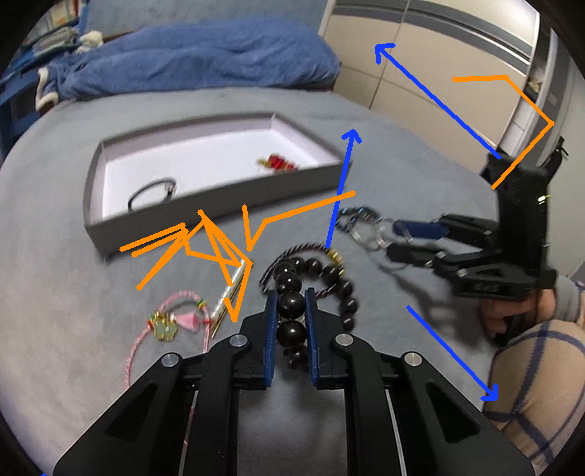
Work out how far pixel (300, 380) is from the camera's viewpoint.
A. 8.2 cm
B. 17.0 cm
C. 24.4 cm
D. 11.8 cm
D. 11.8 cm
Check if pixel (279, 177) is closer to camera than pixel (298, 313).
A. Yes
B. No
B. No
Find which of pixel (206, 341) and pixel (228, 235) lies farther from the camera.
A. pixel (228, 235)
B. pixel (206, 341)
A. pixel (228, 235)
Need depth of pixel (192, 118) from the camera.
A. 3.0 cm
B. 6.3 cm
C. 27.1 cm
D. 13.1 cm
C. 27.1 cm
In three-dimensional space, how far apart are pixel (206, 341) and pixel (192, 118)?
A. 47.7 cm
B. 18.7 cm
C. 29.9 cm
C. 29.9 cm
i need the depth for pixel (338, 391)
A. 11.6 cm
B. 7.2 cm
A. 11.6 cm
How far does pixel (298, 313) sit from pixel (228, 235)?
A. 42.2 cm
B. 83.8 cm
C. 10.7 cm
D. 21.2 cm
C. 10.7 cm
